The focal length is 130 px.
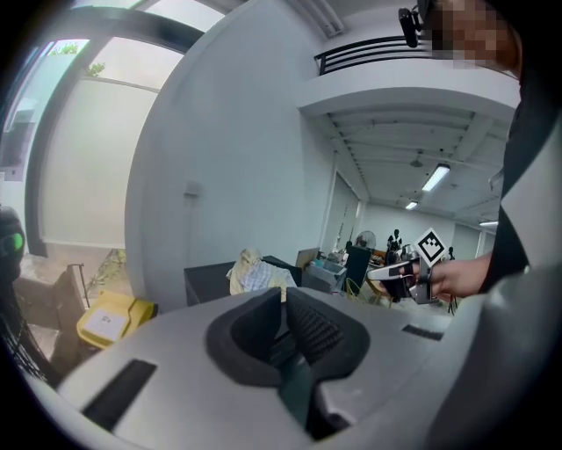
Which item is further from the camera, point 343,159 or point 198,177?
point 343,159

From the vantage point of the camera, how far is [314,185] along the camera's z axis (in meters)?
1.76

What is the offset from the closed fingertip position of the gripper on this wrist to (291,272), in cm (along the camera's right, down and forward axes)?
(4.8, 23.4, 63.6)

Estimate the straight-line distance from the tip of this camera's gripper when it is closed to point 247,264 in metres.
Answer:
0.59

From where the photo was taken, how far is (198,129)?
64.1 centimetres

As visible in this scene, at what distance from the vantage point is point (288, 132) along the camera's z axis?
1.18 metres

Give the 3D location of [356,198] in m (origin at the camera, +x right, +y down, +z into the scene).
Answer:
(2.663, -0.922, 4.322)

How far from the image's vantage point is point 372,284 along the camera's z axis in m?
2.16

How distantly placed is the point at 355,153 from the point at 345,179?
74.8 cm

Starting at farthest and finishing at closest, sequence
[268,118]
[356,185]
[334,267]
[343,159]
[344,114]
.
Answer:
1. [356,185]
2. [343,159]
3. [334,267]
4. [344,114]
5. [268,118]

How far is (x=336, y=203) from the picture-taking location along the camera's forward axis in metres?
2.98

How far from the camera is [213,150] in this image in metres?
0.75

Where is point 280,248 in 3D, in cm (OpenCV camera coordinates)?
(-1.1, 27.3, 146.4)

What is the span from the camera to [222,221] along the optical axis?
906 millimetres

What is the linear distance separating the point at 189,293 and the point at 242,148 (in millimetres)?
971

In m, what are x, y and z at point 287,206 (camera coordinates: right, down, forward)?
(0.065, -0.183, 1.407)

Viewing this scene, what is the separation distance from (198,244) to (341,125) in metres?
2.33

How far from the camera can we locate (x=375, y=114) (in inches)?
45.96

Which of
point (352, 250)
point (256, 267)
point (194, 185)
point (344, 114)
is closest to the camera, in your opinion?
point (256, 267)

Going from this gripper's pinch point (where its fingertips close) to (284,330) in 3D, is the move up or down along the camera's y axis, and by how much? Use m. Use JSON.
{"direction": "down", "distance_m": 0.272}

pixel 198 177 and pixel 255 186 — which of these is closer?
pixel 198 177

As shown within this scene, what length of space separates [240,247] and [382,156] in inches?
114.08

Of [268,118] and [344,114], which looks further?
[344,114]

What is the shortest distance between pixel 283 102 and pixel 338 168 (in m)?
1.79

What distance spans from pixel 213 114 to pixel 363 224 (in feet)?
18.27

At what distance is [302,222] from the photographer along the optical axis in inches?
66.80

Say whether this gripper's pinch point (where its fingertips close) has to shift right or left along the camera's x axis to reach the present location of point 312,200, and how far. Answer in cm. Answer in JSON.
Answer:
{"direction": "right", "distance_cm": 41.3}
